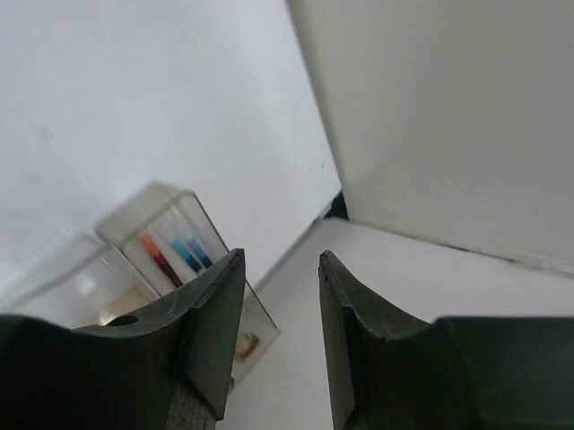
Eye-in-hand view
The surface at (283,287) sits 21.3 in from the camera.
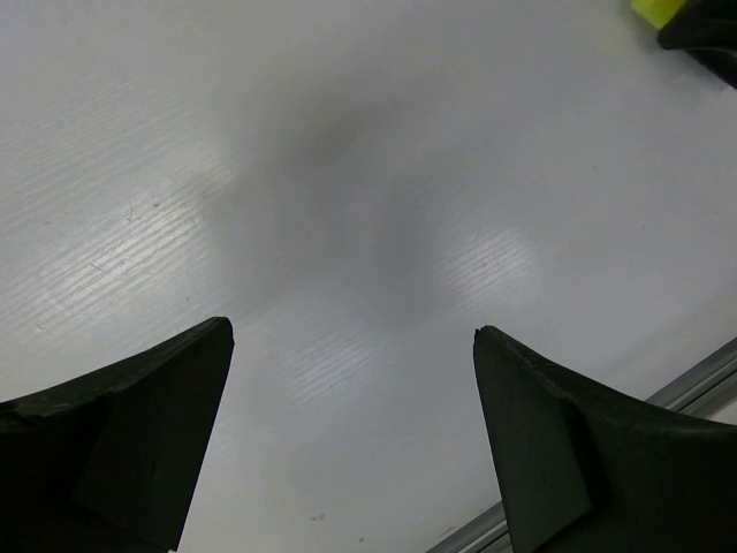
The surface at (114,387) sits 3.4 in from the camera.
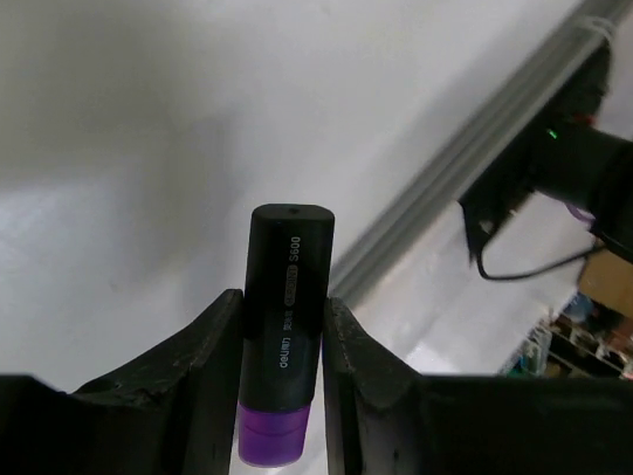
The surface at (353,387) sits 2.9 in from the camera.
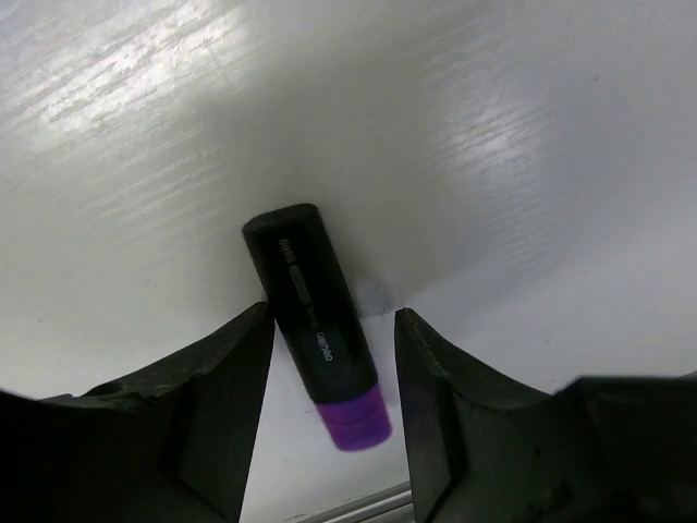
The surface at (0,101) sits 4.2 in from the camera.
